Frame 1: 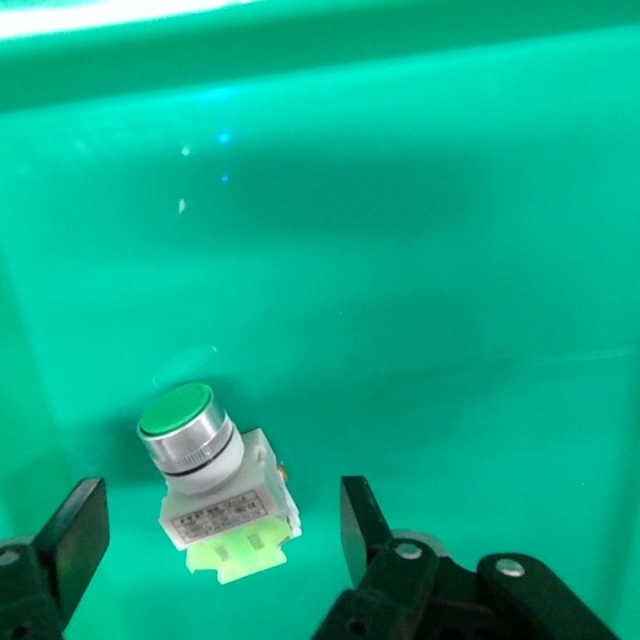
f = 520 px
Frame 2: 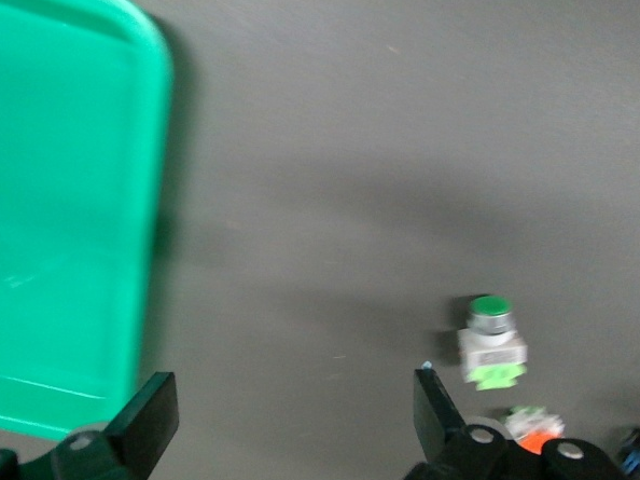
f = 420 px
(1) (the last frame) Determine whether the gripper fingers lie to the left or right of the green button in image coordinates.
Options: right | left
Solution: left
